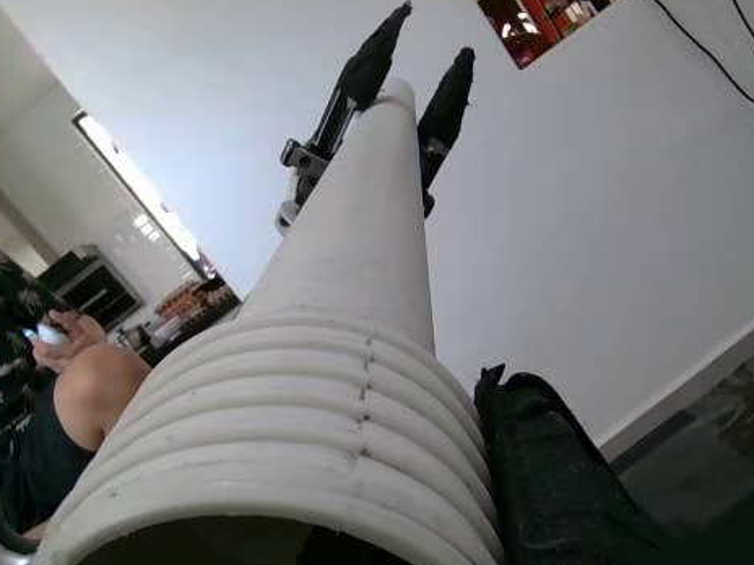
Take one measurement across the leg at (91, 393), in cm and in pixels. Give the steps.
Real size ~ 15.5 cm
Endpoints: (67, 431), (119, 349)
Size in the image = sqrt((119 - 67)**2 + (431 - 349)**2) = 97 px
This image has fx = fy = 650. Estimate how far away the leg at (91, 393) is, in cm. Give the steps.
Distance from the camera = focal length * real size / size in the image = 650 * 15.5 / 97 = 103.9 cm
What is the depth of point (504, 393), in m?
0.082
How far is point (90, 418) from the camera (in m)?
1.026
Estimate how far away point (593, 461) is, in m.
0.072
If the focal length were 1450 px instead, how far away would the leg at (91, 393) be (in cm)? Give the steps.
Distance from the camera = focal length * real size / size in the image = 1450 * 15.5 / 97 = 231.7 cm
